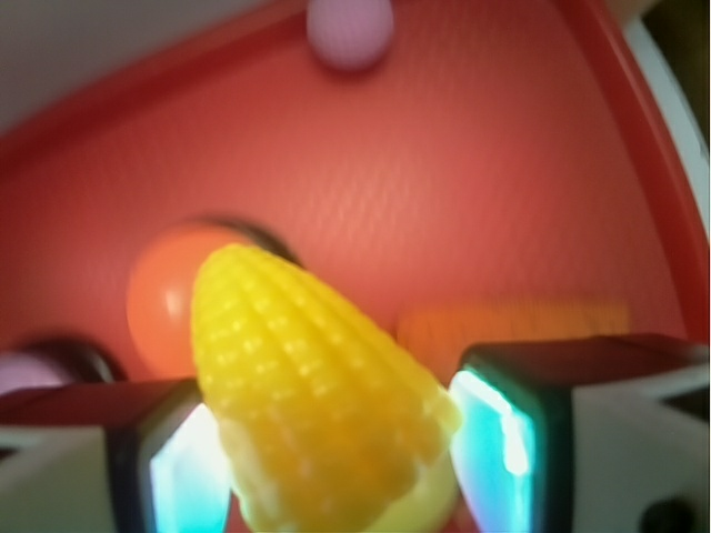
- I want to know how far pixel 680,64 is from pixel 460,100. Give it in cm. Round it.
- 13 centimeters
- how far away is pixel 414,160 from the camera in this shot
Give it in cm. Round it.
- 18 centimeters
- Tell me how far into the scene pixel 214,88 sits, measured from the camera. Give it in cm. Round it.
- 19 centimeters
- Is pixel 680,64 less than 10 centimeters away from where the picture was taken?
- Nope
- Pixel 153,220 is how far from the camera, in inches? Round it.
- 8 inches
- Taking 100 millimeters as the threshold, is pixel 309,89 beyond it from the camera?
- Yep
